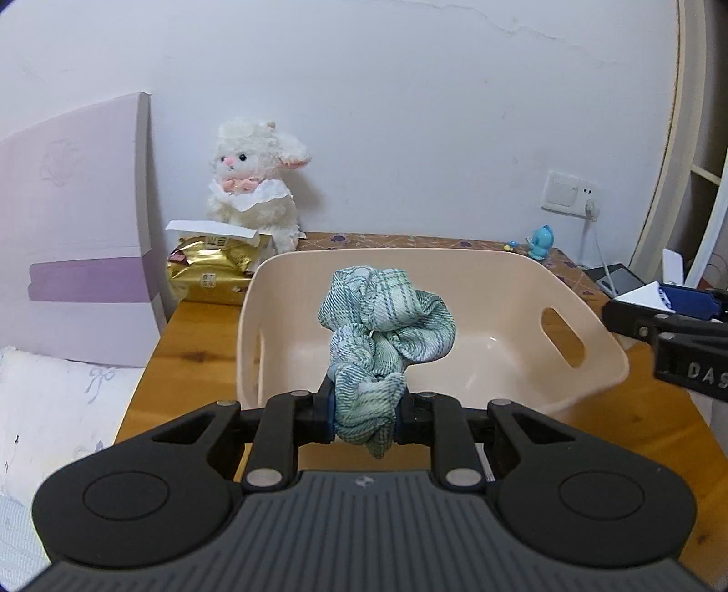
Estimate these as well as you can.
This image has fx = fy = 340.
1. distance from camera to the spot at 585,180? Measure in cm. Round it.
62
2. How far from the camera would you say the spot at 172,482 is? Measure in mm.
52
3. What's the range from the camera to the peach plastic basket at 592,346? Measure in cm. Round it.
26
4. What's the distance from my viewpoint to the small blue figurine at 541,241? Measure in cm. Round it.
61
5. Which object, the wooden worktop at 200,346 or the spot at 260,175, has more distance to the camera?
spot at 260,175
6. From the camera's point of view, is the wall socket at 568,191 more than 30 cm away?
Yes.
